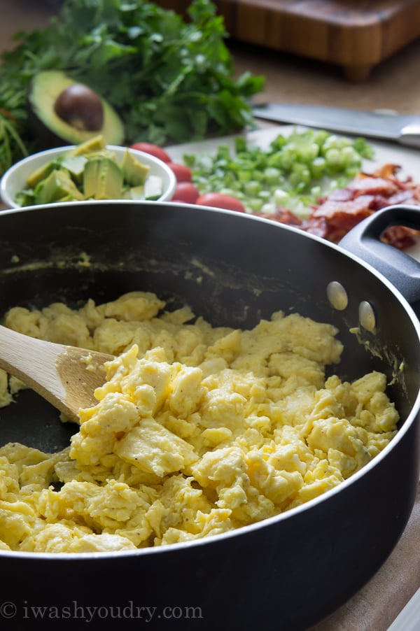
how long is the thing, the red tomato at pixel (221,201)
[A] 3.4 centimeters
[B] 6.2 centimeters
[A] 3.4 centimeters
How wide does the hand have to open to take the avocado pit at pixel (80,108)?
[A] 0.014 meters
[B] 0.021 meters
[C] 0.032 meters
[C] 0.032 meters
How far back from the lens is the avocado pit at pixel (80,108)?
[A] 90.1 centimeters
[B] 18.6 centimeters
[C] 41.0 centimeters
[A] 90.1 centimeters
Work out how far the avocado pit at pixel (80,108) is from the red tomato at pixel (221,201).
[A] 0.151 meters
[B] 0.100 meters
[A] 0.151 meters
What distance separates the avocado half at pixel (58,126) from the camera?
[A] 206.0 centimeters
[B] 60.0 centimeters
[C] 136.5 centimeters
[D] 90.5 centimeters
[D] 90.5 centimeters
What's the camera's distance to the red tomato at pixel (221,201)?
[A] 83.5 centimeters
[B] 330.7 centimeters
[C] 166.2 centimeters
[A] 83.5 centimeters
